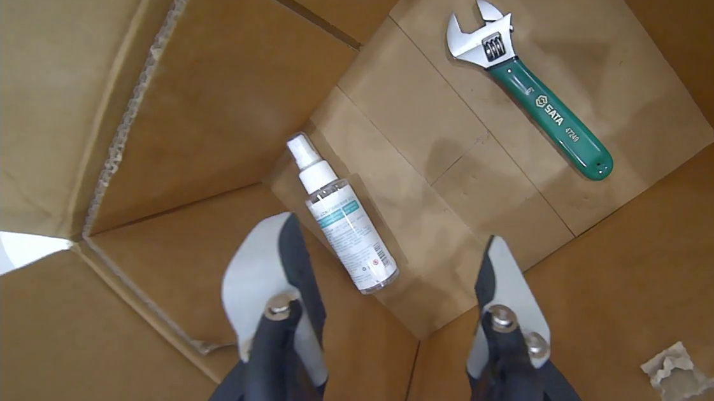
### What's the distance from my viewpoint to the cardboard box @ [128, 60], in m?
roughly 0.104 metres

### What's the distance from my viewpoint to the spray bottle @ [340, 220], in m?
roughly 0.242 metres

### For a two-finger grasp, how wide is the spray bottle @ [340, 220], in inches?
roughly 1.5 inches

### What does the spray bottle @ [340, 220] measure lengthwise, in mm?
roughly 140 millimetres

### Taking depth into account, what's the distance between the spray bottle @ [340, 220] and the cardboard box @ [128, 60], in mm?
roughly 156 millimetres

